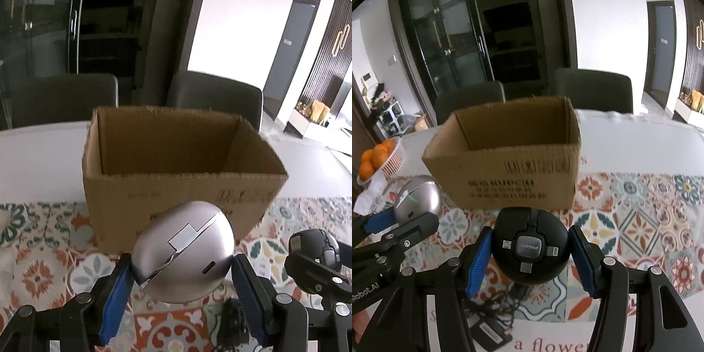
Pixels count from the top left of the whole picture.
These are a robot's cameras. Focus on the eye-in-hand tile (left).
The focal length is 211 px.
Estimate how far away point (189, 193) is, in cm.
21.5
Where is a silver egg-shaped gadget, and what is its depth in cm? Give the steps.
Pixel: (184, 252)
Edge pixels: (141, 288), (228, 220)
Size in pixels = √((228 − 141)² + (288 − 220)²) = 110 px
Real size ≈ 5.8 cm
Depth = focal length × real size / size in pixels = 211 × 5.8 / 110 = 11.1 cm
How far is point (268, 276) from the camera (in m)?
0.31
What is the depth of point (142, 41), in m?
1.14
